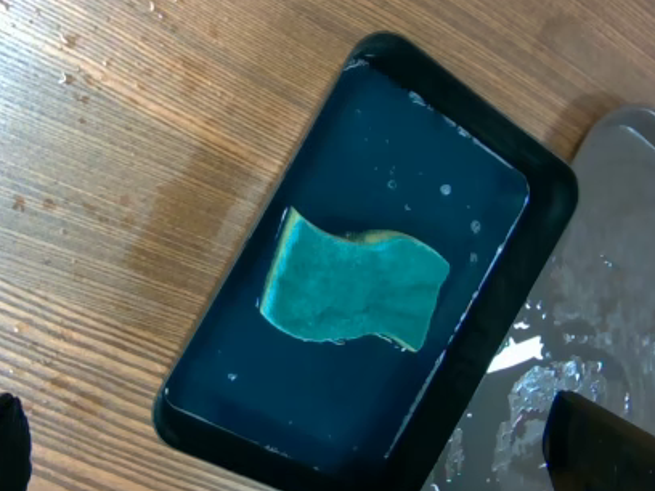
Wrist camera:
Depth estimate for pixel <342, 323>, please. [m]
0.318 m from the camera.

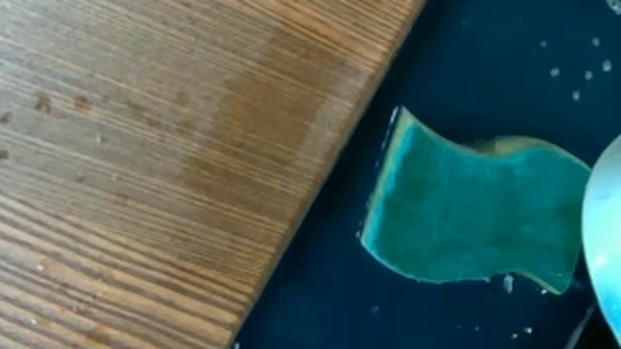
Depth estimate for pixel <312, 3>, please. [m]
0.316 m from the camera.

